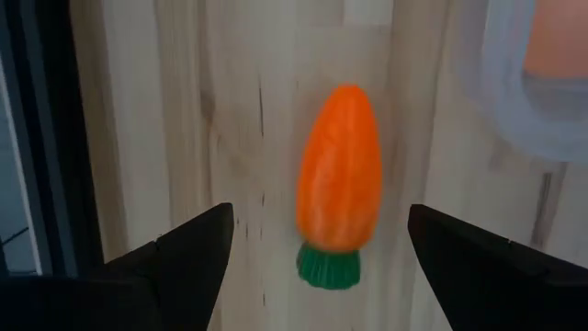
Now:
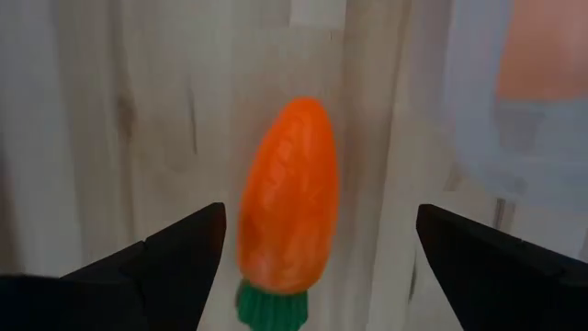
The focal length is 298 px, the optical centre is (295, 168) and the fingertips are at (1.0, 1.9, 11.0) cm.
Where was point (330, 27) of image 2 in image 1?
[378, 24]
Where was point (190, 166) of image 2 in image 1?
[258, 149]
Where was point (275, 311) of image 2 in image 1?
[328, 267]
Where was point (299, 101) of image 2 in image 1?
[343, 88]
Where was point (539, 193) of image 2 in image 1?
out of view
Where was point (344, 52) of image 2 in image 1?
[391, 45]
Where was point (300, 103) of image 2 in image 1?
[345, 89]
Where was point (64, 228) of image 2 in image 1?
[158, 204]
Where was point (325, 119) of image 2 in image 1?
[367, 103]
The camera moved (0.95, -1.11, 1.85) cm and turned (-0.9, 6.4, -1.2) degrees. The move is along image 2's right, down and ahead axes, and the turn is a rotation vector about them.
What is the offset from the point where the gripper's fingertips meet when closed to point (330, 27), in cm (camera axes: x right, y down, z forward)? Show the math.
In image 1: (378, 24)
Lens distortion: small
Corrected for the turn = (378, 24) rotated by (0.9, -6.4, 1.2) degrees = (347, 23)
Shift in x = 347 - 330 = 17 px
Pixels from centre = 347 - 295 = 52 px
Depth = (focal length * move right - pixels from centre * move ahead) / shift = (298 * 0.95 - 52 * 1.85) / 17 = (283.1 - 96.2) / 17 = 186.9 / 17 = 11.0 cm
Right of the camera = (x - centre x) * depth / focal length = (330 - 295) * 11.0 / 298 = 1.3 cm
Down from the camera = (y - centre y) * depth / focal length = (27 - 168) * 11.0 / 298 = -5.2 cm
From the fingertips = (right, down, depth) - fingertips = (1.3, -5.2, 11.0) - (1.0, 1.9, 11.0) = (0.3, -7.1, 0.0) cm
Would the fingertips close on that exact spot? no
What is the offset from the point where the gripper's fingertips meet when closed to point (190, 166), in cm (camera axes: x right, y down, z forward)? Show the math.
In image 1: (258, 149)
Lens distortion: small
Corrected for the turn = (258, 149) rotated by (0.9, -6.4, 1.2) degrees = (224, 143)
Shift in x = 224 - 190 = 34 px
Pixels from centre = 224 - 295 = -71 px
Depth = (focal length * move right - pixels from centre * move ahead) / shift = (298 * 0.95 - (-71) * 1.85) / 34 = (283.1 - (-131.35)) / 34 = 414.45 / 34 = 12.2 cm
Right of the camera = (x - centre x) * depth / focal length = (190 - 295) * 12.2 / 298 = -4.3 cm
Down from the camera = (y - centre y) * depth / focal length = (166 - 168) * 12.2 / 298 = -0.1 cm
From the fingertips = (right, down, depth) - fingertips = (-4.3, -0.1, 12.2) - (1.0, 1.9, 11.0) = (-5.3, -2.0, 1.2) cm
Would the fingertips close on that exact spot? no
